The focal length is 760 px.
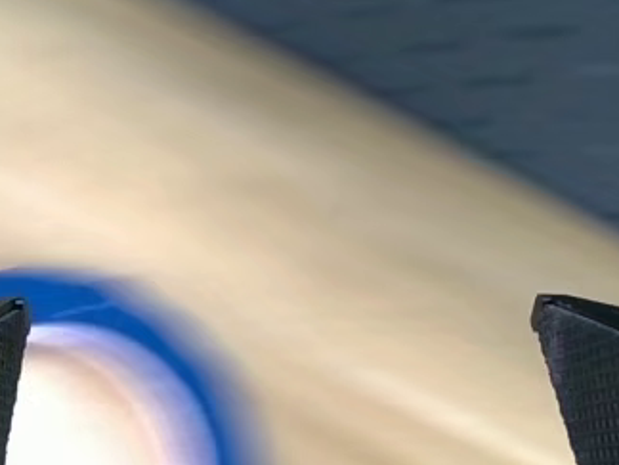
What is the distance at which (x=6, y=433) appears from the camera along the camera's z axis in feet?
0.296

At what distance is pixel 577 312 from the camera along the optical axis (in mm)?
99

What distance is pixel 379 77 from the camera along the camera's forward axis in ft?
1.027

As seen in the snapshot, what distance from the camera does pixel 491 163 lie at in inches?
12.58

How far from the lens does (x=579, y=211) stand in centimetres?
32.8

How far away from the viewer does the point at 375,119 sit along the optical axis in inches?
12.00

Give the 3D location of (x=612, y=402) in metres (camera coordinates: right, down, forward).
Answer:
(0.034, 0.019, 0.090)

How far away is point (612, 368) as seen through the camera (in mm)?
90

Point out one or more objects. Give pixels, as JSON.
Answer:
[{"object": "tape", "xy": [228, 464]}]

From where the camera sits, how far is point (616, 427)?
3.50 inches
